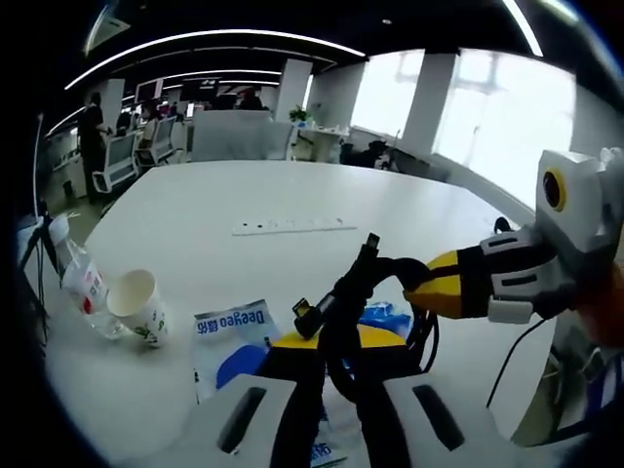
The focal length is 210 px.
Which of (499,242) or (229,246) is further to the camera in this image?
(229,246)

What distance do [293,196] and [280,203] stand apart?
66mm

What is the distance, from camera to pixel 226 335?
0.671ft

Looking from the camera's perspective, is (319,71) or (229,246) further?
(319,71)

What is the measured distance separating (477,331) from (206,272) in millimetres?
492

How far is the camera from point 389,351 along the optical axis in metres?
0.077

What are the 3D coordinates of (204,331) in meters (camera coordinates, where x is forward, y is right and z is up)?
(0.197, -0.155, -0.110)

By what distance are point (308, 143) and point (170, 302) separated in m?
4.967

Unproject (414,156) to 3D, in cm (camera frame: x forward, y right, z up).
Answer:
(226.9, 102.6, 104.1)

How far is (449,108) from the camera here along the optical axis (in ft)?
6.535

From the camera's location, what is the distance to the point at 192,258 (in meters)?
0.303

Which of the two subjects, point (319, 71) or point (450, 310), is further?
point (319, 71)

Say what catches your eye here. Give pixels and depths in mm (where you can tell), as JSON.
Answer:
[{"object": "black cable", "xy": [343, 292]}, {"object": "white power strip", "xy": [288, 226], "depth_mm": 448}, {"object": "paper cup", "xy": [138, 304]}, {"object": "plastic bottle", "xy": [83, 288]}, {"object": "white table", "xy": [292, 185], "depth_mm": 656}]

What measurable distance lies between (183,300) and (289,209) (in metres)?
0.346

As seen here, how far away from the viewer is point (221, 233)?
37.8 cm

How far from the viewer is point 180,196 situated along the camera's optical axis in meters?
0.467

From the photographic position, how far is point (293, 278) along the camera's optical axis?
12.85 inches

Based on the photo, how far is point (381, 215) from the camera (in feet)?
1.964
